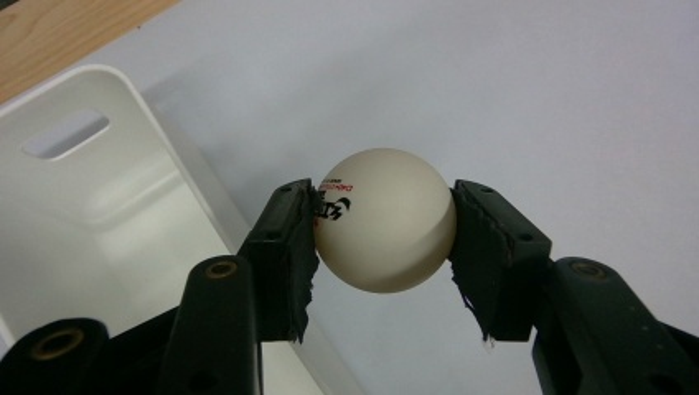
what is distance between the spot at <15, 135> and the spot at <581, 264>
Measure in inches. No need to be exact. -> Around 9 in
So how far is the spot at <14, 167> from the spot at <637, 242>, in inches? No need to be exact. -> Around 15 in
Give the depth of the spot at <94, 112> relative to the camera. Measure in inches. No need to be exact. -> Around 10 in
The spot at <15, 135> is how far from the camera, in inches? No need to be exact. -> Around 7 in
